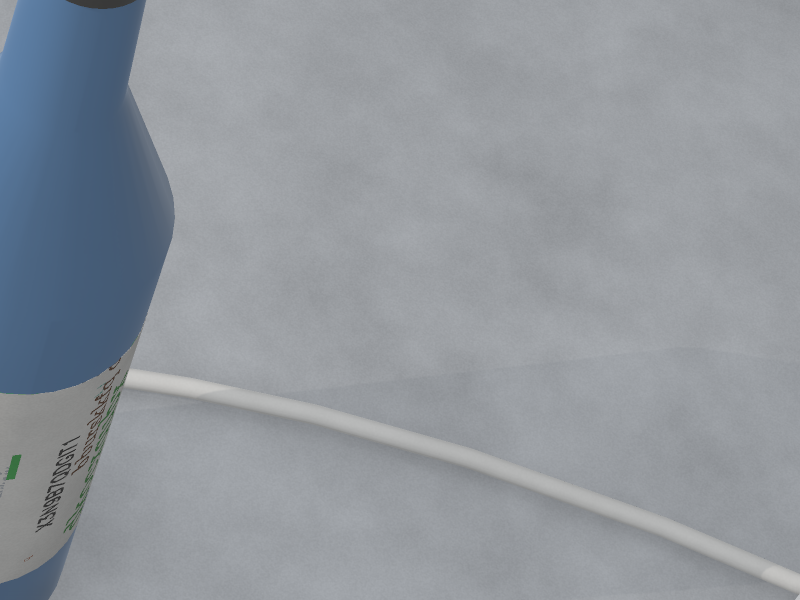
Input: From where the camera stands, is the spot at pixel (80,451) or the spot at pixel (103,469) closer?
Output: The spot at pixel (80,451).
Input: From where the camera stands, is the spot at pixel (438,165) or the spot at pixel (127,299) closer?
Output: The spot at pixel (127,299).
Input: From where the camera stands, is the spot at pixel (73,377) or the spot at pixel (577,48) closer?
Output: The spot at pixel (73,377).
